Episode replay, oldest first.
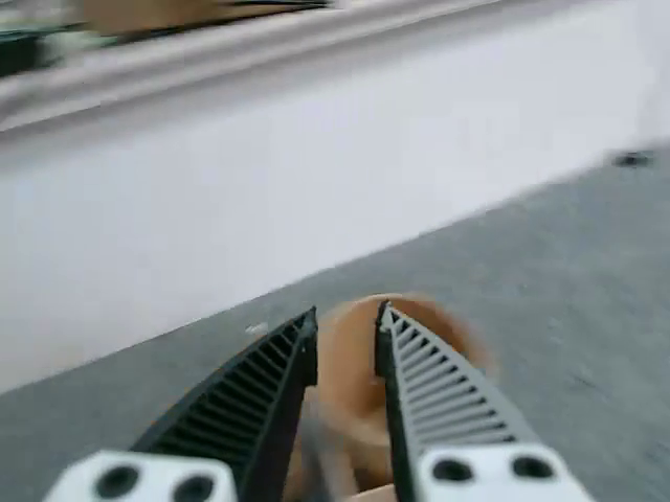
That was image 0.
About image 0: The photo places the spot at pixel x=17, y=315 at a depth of 0.417 m.
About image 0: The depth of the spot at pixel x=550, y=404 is 0.362 m.
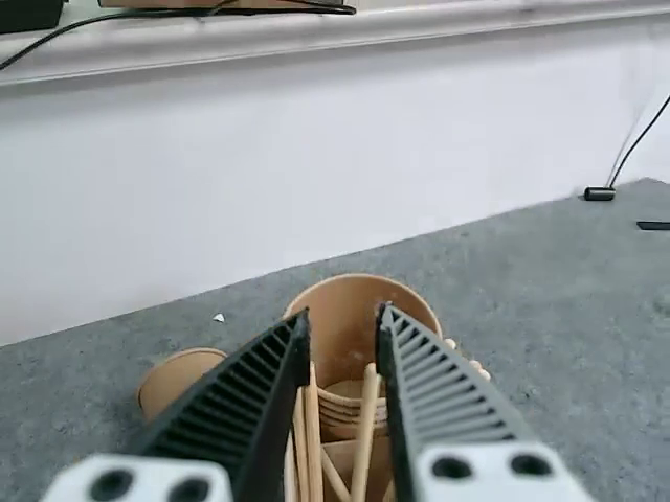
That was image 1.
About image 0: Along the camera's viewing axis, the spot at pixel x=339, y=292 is 0.495 m out.
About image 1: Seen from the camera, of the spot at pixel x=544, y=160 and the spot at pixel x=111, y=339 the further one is the spot at pixel x=544, y=160.
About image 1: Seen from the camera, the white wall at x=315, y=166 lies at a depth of 0.474 m.
